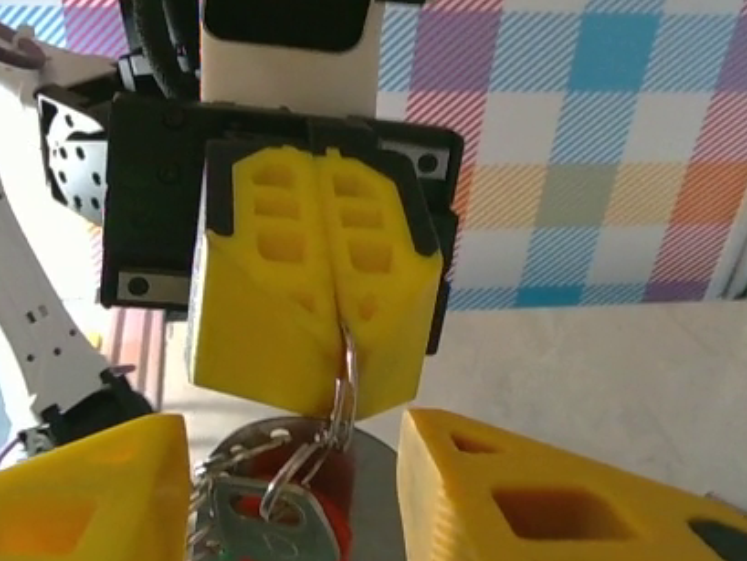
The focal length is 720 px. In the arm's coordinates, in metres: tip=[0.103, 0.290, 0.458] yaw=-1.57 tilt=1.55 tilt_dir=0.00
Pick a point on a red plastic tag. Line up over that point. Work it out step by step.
Red plastic tag: pixel (333, 486)
Where the gripper would land: below the picture
Gap right in the picture ≈ 0.009 m
Gap up in the picture ≈ 0.020 m
Picture right, in the arm's axes = (cos(yaw), sin(yaw)) = (cos(-1.57), sin(-1.57)) = (0.001, -1.000)
Picture up, in the arm's axes = (-sin(yaw), cos(yaw)) = (1.000, 0.001)
Move = gap right × picture right + gap up × picture up = 0.009 × (0.001, -1.000) + 0.020 × (1.000, 0.001) = (0.020, -0.009) m
New position = tip + move = (0.103, 0.290) + (0.020, -0.009) = (0.123, 0.281) m
Distance to move = √(0.020² + (-0.009)²) = 0.022 m
Lined up to begin with (within 0.02 m)? 0.022 ≥ 0.02, so no
